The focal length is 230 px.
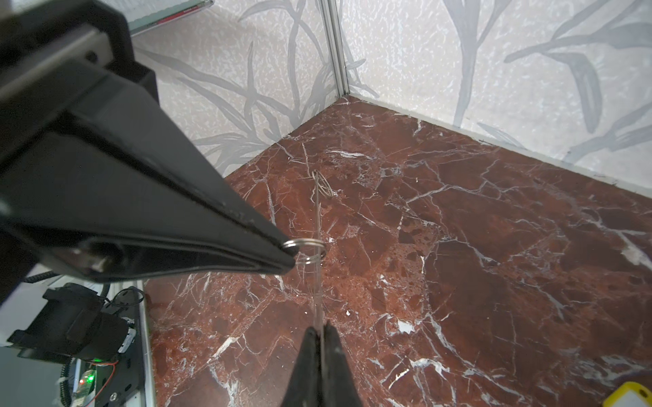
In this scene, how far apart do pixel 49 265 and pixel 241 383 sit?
1.086ft

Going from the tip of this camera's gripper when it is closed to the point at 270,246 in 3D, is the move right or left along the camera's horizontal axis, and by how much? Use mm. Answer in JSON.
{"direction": "left", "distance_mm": 17}

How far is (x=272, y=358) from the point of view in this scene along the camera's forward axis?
328 millimetres

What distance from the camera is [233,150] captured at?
690mm

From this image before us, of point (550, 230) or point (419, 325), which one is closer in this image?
point (419, 325)

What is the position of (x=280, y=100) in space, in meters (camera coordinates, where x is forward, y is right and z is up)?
(0.699, -0.113, 0.298)

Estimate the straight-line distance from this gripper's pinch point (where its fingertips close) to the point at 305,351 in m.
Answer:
0.02

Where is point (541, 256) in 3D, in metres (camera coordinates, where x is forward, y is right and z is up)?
(0.314, 0.306, -0.065)

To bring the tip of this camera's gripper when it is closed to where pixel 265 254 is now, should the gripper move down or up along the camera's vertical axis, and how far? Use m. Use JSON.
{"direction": "up", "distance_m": 0.033}

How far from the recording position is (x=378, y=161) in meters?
0.51

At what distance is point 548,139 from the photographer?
1.354 feet

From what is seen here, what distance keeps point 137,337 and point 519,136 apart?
0.79 metres

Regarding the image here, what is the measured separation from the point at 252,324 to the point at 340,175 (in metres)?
0.33

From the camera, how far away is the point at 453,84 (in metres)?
0.50

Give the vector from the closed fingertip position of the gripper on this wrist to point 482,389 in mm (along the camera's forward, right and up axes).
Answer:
(157, 182, -139)

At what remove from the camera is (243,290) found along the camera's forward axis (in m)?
0.41

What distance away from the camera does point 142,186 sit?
6.3cm

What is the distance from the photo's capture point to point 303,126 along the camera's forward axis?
2.276ft

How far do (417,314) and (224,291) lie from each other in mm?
324

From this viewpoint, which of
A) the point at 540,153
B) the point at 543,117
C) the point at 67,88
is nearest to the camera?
the point at 67,88

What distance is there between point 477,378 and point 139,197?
0.35 m

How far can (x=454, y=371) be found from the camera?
0.874ft

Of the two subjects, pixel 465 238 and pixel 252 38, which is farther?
pixel 252 38

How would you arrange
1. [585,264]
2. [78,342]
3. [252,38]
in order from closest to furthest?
[585,264]
[78,342]
[252,38]

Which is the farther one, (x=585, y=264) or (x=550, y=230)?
(x=550, y=230)

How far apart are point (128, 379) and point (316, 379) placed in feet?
1.50

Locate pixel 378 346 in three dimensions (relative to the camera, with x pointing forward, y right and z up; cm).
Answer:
(30.2, 8.0, -17.4)
